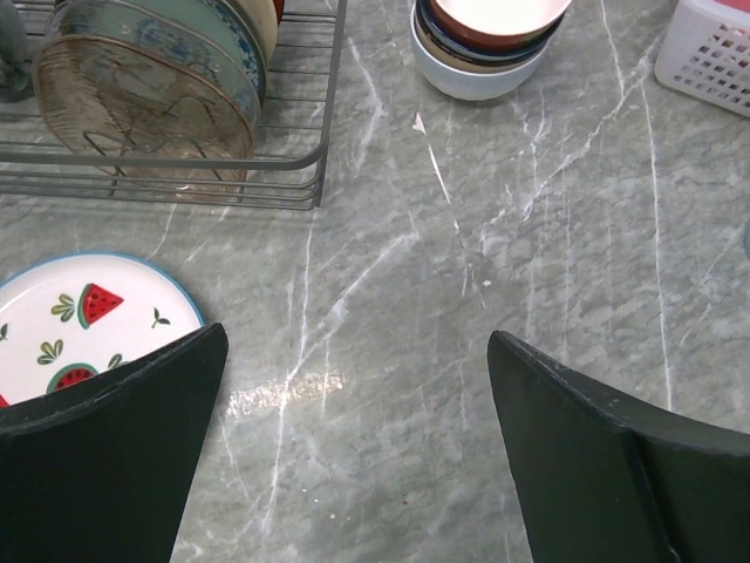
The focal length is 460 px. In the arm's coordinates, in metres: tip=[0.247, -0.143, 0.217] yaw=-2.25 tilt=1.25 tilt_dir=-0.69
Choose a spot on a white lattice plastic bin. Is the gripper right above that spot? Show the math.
White lattice plastic bin: at (704, 58)
Spot straight below the gripper: (360, 406)
Offset right in the picture ≈ 0.277 m
Offset up in the picture ≈ 0.273 m
Picture right, in the arm's axes = (cos(yaw), sin(yaw)) = (cos(-2.25), sin(-2.25)) = (-0.628, -0.778)
Picture up, in the arm's axes = (-sin(yaw), cos(yaw)) = (0.778, -0.628)
Move = offset right × picture right + offset up × picture up = 0.277 × (-0.628, -0.778) + 0.273 × (0.778, -0.628) = (0.038, -0.387) m
Goal = tip + move = (0.247, -0.143) + (0.038, -0.387) = (0.285, -0.530) m
Length of the move = √(0.038² + (-0.387)²) = 0.389 m
Lined up (within 0.02 m)? 0.389 ≥ 0.02, so no
